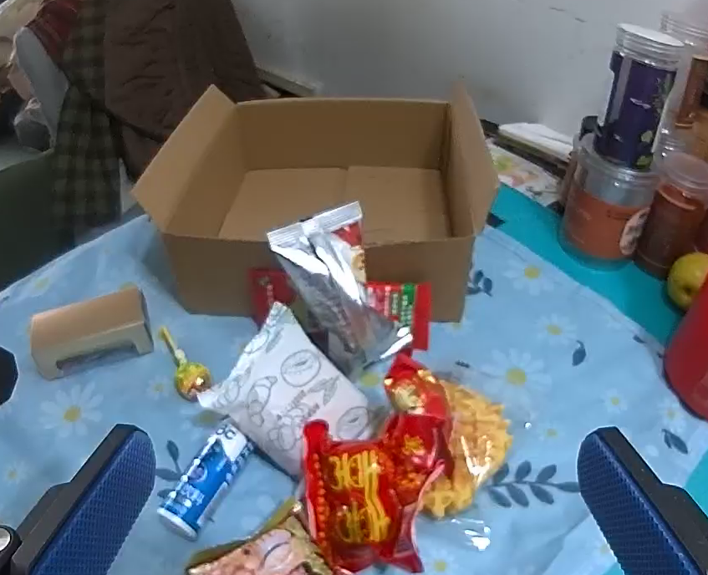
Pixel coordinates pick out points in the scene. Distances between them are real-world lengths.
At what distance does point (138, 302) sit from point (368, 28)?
70.0 cm

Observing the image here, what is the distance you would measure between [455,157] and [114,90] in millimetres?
661

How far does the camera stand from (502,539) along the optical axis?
0.273 m

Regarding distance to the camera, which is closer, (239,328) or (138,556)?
(138,556)

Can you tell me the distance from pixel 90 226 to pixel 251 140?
0.479 m

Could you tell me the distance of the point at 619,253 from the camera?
44.0cm

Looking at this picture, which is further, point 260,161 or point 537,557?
point 260,161

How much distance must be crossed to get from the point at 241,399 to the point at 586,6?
586 mm

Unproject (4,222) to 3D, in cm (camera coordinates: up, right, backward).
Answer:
(13.8, -77.1, -93.9)

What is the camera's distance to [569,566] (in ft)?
0.802

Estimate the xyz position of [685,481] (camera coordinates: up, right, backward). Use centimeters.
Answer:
(-13.5, 22.5, -28.0)

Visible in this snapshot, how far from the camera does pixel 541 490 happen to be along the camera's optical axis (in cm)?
29.5

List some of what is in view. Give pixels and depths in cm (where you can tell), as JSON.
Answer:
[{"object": "snack packets", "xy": [370, 497], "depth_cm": 25.8}, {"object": "cardboard box", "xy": [328, 200]}]

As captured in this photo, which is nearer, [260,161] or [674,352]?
[674,352]

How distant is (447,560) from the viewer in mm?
265

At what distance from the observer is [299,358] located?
31.0 cm

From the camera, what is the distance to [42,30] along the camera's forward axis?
2.384 ft

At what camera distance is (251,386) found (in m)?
0.289
